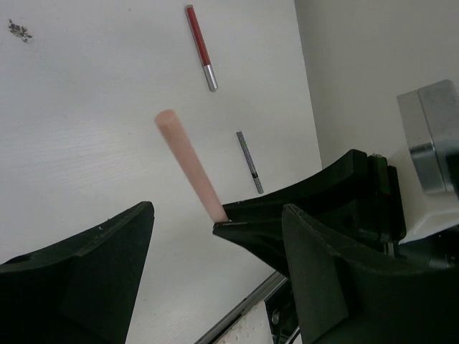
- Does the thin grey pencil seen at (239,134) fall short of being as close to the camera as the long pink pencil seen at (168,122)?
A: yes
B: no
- A
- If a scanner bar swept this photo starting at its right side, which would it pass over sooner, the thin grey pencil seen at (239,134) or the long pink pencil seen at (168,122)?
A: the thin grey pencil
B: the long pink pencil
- A
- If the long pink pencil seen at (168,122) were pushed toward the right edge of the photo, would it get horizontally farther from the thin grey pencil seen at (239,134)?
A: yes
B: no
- B
